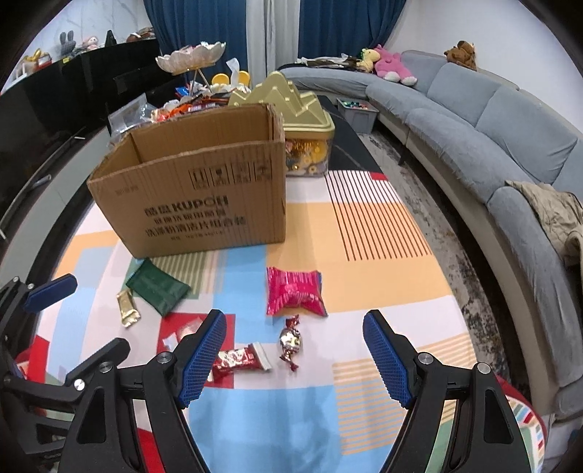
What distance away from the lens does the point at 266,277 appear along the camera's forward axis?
0.274m

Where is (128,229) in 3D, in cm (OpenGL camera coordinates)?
(-21.6, 2.8, -23.2)

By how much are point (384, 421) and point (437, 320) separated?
0.468ft

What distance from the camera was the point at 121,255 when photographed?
0.289 meters

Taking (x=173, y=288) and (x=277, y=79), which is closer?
(x=173, y=288)

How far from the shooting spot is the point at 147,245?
0.261 m

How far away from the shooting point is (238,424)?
0.166 metres

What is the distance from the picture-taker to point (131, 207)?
0.683 feet

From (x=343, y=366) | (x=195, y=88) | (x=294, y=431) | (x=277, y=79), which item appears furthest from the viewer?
(x=195, y=88)

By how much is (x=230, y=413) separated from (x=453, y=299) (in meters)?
0.311

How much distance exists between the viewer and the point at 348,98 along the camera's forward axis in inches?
59.35

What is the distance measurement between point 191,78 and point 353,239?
268.4 centimetres

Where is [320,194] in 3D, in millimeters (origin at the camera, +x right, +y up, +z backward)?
(44, 97, -378)

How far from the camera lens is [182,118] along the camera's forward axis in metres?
0.262

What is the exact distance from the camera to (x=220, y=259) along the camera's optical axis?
289mm

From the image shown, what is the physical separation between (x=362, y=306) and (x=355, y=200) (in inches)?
7.73

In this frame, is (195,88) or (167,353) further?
(195,88)

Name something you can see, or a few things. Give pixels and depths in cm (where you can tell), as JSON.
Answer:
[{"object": "gold-lidded tin", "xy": [306, 145], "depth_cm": 35.4}, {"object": "grey sofa", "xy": [473, 120]}, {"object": "shell-shaped dish", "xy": [191, 56]}, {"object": "twist-wrapped candy", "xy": [290, 343], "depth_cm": 20.9}, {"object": "pink packet", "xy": [294, 291], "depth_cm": 22.6}, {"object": "gold bar", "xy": [127, 307], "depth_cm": 22.7}]
